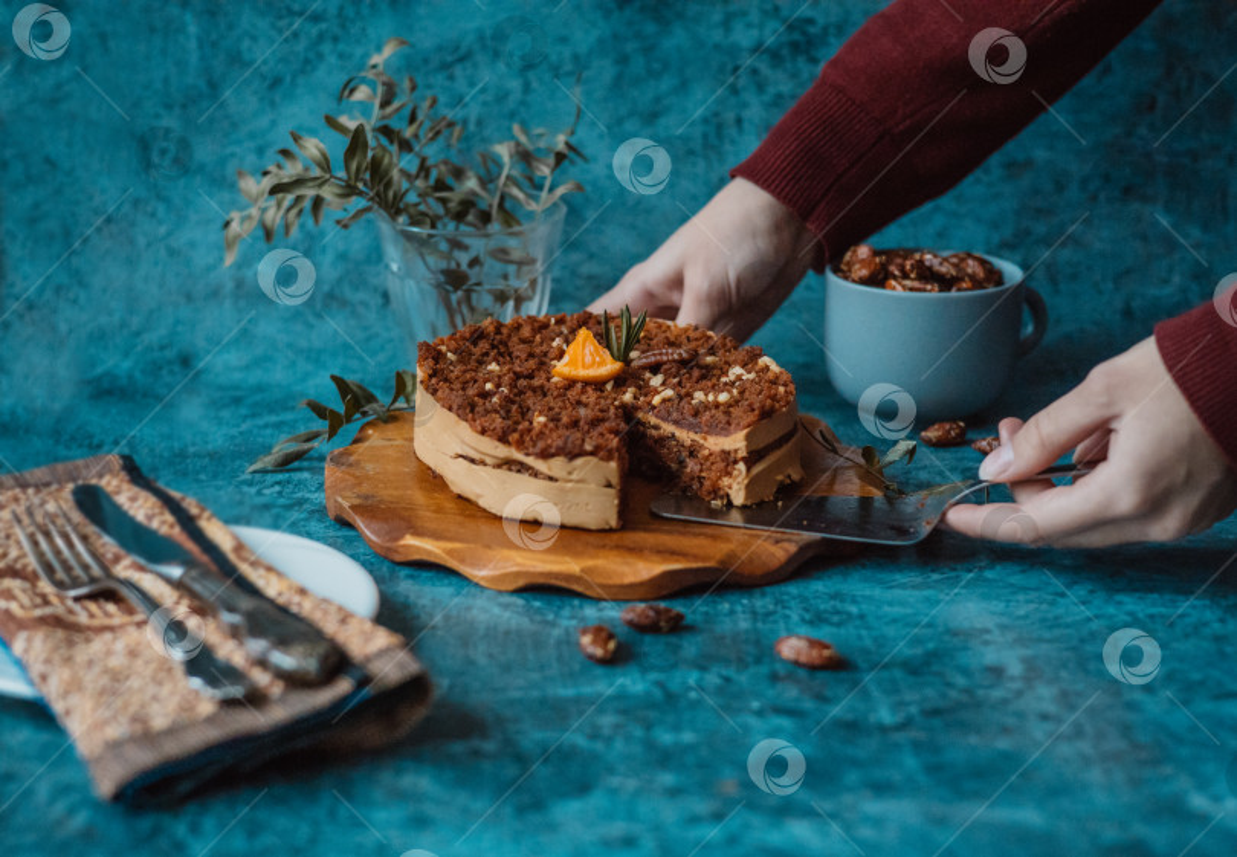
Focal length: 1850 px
d(the metal cake server near (842,510), the blue ceramic mug near (929,344)) ... 0.160 m.
the fork near (98,578) z distance from camera ... 0.777 m.
object width the blue ceramic mug near (929,344) ... 0.120 m.
